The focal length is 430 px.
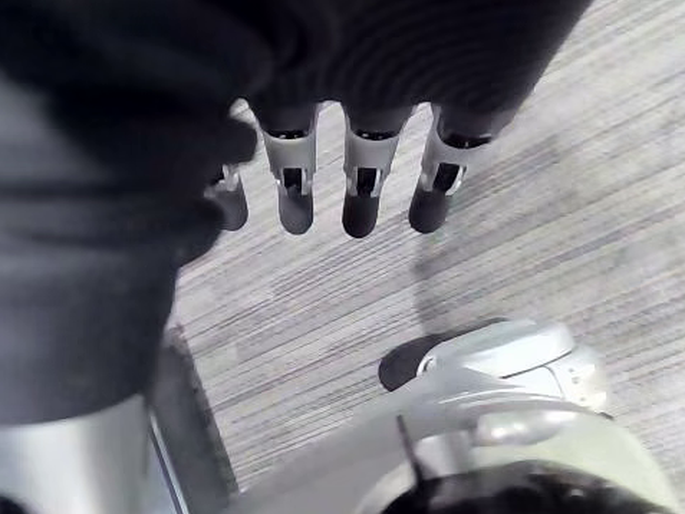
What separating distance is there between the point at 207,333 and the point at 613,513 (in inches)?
26.93

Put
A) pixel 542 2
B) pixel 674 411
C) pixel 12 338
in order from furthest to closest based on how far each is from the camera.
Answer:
pixel 674 411, pixel 542 2, pixel 12 338

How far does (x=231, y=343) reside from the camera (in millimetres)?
689

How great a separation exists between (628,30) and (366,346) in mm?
508

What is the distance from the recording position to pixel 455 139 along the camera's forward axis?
130mm

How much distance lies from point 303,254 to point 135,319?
0.622 meters

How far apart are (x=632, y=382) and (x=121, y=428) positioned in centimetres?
62.3

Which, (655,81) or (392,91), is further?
(655,81)

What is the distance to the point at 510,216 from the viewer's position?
1.988 feet

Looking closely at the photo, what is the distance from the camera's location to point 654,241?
1.833 ft

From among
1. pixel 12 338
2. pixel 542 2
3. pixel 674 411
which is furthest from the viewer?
pixel 674 411

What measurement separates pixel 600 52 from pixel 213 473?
2.554 feet

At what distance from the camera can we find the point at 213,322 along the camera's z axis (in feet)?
2.301

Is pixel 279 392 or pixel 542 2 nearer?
pixel 542 2

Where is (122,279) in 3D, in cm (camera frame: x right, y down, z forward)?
(-2.8, 0.3, 5.4)

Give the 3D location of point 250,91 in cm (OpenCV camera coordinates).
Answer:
(-1.3, -2.3, 6.2)

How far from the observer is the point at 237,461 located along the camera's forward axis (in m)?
0.660

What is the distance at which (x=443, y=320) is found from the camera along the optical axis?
61.1 cm

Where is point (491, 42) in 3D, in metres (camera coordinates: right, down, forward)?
(0.024, -0.035, 0.079)

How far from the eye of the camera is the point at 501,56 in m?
0.083

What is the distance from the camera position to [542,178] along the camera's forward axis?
601 millimetres

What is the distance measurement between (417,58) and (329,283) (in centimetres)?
58.8
